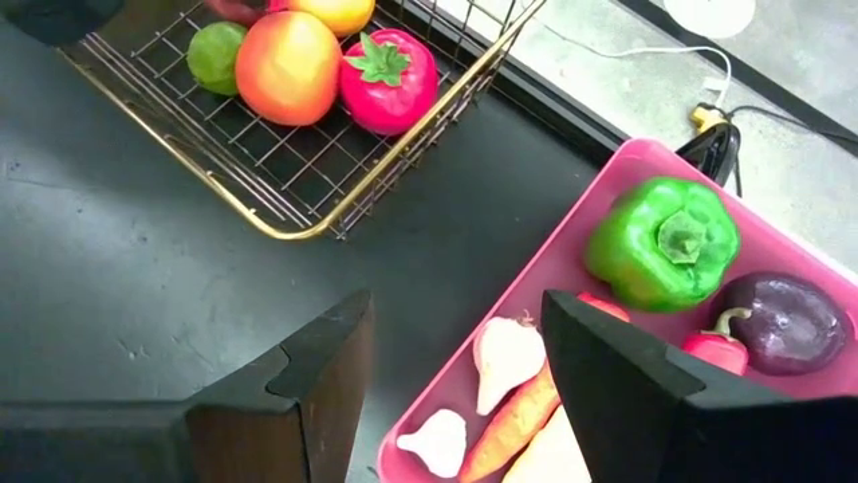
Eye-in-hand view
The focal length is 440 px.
forward gap from fingertips along the approach axis to the red pointed pepper at [711, 344] - 0.118 m.
gripper line-up move for the red pointed pepper at [711, 344] - 0.154 m to the right, 0.089 m down.
finger-to-carrot gap - 0.185 m.
the fruit at [290, 54] vertical misalignment, end effector frame - 0.069 m up.
